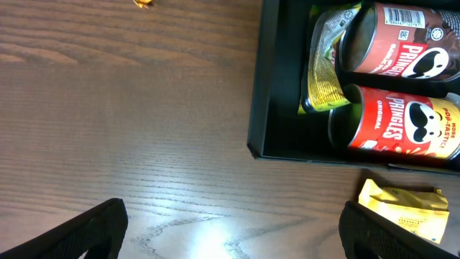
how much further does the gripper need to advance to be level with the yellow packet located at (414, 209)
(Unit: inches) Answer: approx. 4.7 inches
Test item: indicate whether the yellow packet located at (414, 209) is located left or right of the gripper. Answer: right
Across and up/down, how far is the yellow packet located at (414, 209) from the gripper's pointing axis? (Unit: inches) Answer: right: 8.0 inches, down: 4.7 inches
